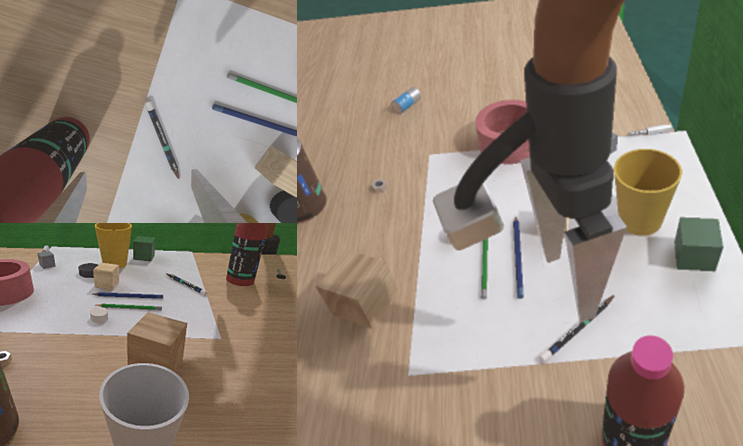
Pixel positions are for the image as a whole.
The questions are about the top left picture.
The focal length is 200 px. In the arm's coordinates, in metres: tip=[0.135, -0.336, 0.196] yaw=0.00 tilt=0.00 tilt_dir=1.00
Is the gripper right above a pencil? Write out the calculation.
Pencil: pixel (162, 137)
Where the gripper would land: (138, 120)
Error right in the picture ≈ 0.032 m
Error up in the picture ≈ -0.021 m
Picture right, in the arm's axes = (cos(yaw), sin(yaw)) = (cos(0.00), sin(0.00)) = (1.000, 0.000)
Picture up, in the arm's axes = (-sin(yaw), cos(yaw)) = (0.000, 1.000)
Move = error right × picture right + error up × picture up = 0.032 × (1.000, 0.000) + (-0.021) × (0.000, 1.000) = (0.032, -0.021) m
Goal = tip + move = (0.135, -0.336) + (0.032, -0.021) = (0.167, -0.357) m
Distance to move = √(0.032² + (-0.021)²) = 0.038 m
Lined up (within 0.02 m)? 0.038 ≥ 0.02, so no
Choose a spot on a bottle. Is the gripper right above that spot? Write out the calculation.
Bottle: pixel (23, 182)
Where the gripper would land: (138, 120)
Error right in the picture ≈ -0.082 m
Error up in the picture ≈ -0.006 m
Picture right, in the arm's axes = (cos(yaw), sin(yaw)) = (cos(0.00), sin(0.00)) = (1.000, 0.000)
Picture up, in the arm's axes = (-sin(yaw), cos(yaw)) = (0.000, 1.000)
Move = error right × picture right + error up × picture up = -0.082 × (1.000, 0.000) + (-0.006) × (0.000, 1.000) = (-0.082, -0.006) m
Goal = tip + move = (0.135, -0.336) + (-0.082, -0.006) = (0.053, -0.342) m
Distance to move = √((-0.082)² + (-0.006)²) = 0.082 m
Lined up (within 0.02 m)? 0.082 ≥ 0.02, so no
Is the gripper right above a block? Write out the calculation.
Block: pixel (284, 172)
Where the gripper would land: (138, 120)
Error right in the picture ≈ 0.179 m
Error up in the picture ≈ -0.058 m
Picture right, in the arm's axes = (cos(yaw), sin(yaw)) = (cos(0.00), sin(0.00)) = (1.000, 0.000)
Picture up, in the arm's axes = (-sin(yaw), cos(yaw)) = (0.000, 1.000)
Move = error right × picture right + error up × picture up = 0.179 × (1.000, 0.000) + (-0.058) × (0.000, 1.000) = (0.179, -0.058) m
Goal = tip + move = (0.135, -0.336) + (0.179, -0.058) = (0.314, -0.394) m
Distance to move = √(0.179² + (-0.058)²) = 0.188 m
Lined up (within 0.02 m)? 0.188 ≥ 0.02, so no
